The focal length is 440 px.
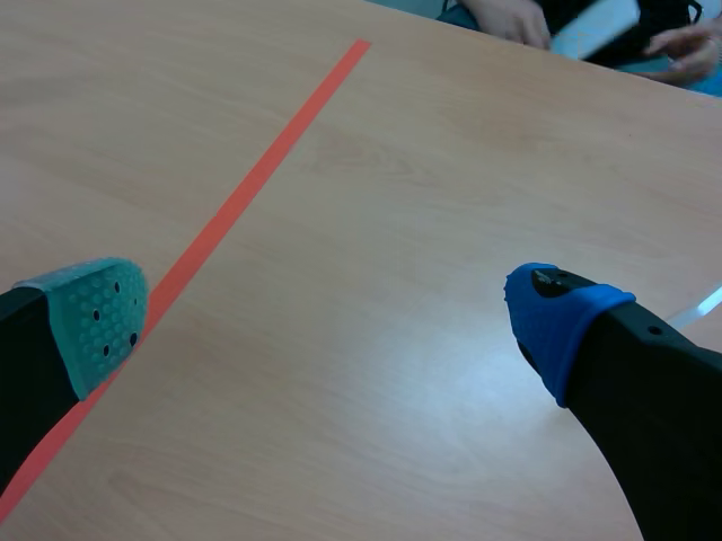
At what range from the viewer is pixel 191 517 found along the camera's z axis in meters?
0.261

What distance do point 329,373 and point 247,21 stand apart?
0.477 meters

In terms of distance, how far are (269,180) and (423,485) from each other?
0.287 metres

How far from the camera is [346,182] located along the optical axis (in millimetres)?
419

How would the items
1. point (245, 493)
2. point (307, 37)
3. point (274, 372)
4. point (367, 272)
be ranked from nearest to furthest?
point (245, 493) < point (274, 372) < point (367, 272) < point (307, 37)

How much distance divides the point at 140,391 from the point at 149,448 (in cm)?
3.9

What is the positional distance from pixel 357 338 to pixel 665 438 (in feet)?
0.890

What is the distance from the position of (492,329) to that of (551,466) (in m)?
0.103

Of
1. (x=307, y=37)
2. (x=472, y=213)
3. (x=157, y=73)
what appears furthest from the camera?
(x=307, y=37)

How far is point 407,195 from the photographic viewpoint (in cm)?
41.5

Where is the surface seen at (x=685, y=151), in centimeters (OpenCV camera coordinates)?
(34.9, -12.9, 47.9)

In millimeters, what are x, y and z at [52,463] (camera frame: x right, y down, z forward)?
(-197, 122, 272)

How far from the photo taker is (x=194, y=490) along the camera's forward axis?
270 mm

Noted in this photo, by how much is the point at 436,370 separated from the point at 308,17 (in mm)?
493

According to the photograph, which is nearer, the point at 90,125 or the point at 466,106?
the point at 90,125

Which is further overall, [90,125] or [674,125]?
[674,125]

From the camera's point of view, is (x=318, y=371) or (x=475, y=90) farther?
(x=475, y=90)

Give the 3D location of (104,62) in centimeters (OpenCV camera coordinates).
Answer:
(-29.8, -23.3, 49.2)

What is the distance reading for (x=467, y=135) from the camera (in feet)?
1.533

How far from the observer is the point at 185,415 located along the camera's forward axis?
294mm

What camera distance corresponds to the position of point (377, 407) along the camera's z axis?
0.306 m

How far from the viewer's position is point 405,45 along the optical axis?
553mm

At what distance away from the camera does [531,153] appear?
46.0 cm
